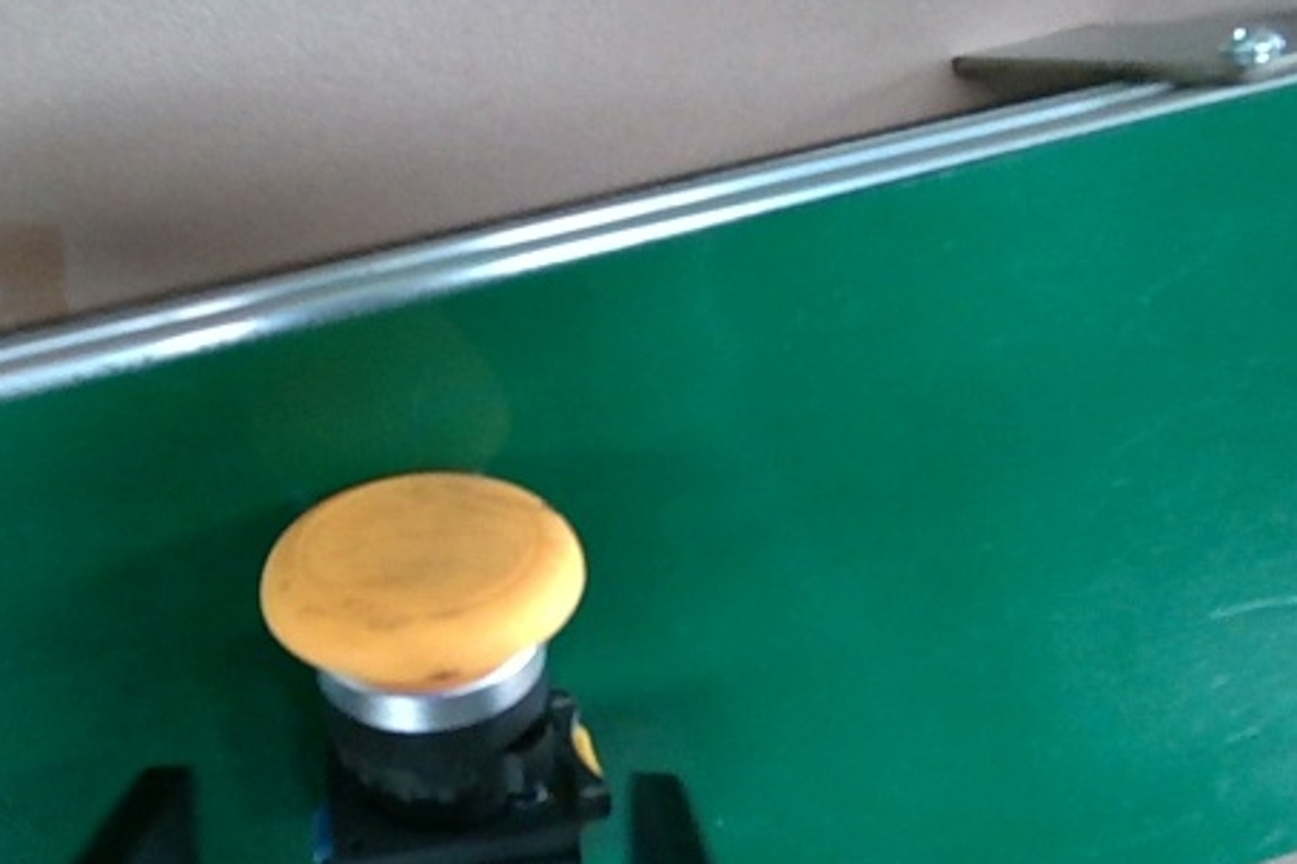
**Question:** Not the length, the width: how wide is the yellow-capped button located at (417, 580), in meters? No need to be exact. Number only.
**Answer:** 0.04

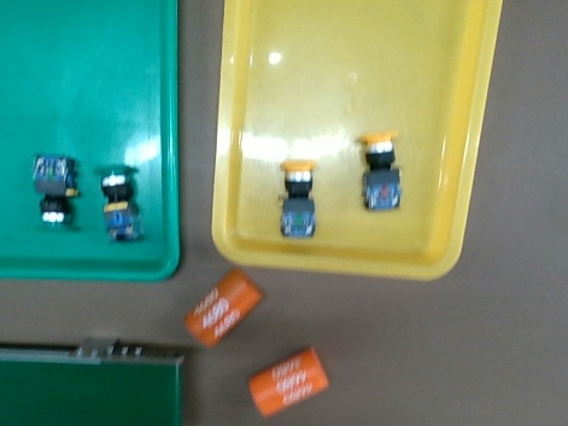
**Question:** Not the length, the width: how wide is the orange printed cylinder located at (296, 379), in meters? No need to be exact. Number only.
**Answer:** 0.05

